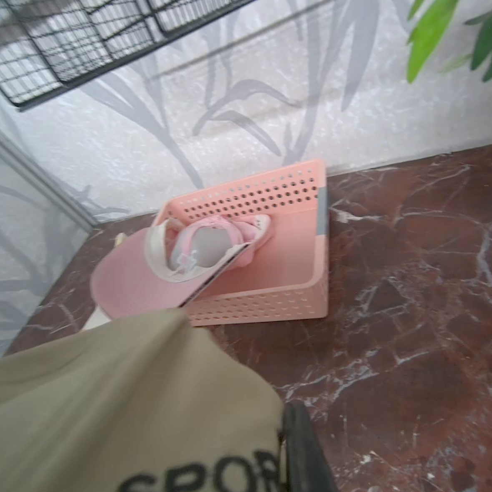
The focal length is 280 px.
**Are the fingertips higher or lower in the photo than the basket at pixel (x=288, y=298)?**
lower

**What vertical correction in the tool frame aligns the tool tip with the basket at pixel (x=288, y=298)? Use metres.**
down by 0.096m

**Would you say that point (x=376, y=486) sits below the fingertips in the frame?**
yes

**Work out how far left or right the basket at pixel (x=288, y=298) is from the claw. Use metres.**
right by 0.010m

